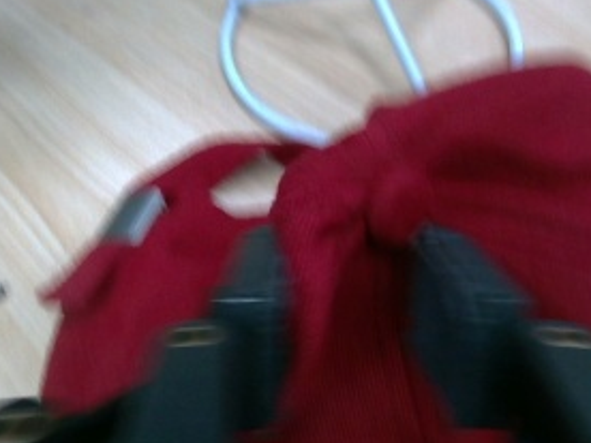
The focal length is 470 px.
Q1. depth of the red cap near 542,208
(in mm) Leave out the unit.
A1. 159

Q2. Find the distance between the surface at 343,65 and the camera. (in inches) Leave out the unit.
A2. 8.2

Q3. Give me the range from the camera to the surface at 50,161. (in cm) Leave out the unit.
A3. 18.8

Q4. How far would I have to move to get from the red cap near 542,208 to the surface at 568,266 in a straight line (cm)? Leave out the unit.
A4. 2.4

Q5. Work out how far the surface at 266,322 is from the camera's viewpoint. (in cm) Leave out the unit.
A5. 7.3

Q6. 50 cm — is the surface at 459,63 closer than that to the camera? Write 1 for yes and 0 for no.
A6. 1

